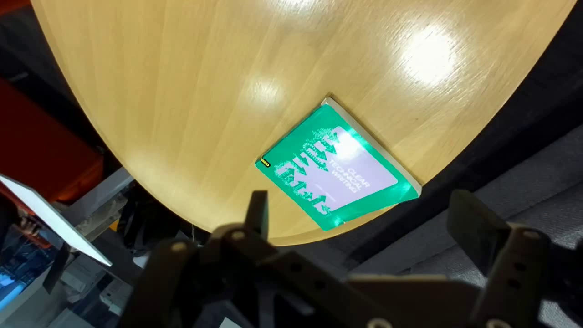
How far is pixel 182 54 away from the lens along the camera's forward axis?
1.734 ft

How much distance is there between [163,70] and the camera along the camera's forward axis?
57.7cm

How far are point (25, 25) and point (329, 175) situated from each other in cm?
250.5

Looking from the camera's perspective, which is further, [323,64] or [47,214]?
[47,214]

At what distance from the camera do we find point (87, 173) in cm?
209.4

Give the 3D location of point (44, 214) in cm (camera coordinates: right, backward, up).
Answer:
(-103.4, -138.2, -20.4)

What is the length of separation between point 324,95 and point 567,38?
63.4 centimetres

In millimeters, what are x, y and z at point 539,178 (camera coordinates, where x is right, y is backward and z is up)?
(602, -822, -32)

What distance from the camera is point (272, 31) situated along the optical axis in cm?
42.1

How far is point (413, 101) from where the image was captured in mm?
393

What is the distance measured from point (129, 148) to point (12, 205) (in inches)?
76.07

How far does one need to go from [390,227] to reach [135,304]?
4.531ft

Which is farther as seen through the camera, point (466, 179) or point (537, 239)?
point (466, 179)

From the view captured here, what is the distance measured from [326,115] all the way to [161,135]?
16.87 inches

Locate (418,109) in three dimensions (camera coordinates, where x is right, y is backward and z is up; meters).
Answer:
(0.147, -0.396, 0.066)

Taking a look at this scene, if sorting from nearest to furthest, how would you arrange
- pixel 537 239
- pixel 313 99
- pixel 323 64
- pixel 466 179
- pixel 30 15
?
pixel 537 239
pixel 323 64
pixel 313 99
pixel 466 179
pixel 30 15

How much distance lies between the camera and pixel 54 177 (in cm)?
196.0

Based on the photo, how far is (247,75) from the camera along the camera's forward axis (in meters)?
0.491

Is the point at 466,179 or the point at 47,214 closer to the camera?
the point at 466,179

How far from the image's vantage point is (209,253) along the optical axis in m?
0.114

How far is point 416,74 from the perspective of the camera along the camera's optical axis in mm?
370

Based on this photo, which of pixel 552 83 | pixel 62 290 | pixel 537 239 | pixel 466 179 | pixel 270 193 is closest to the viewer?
pixel 537 239

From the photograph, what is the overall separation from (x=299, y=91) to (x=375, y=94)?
0.350 ft
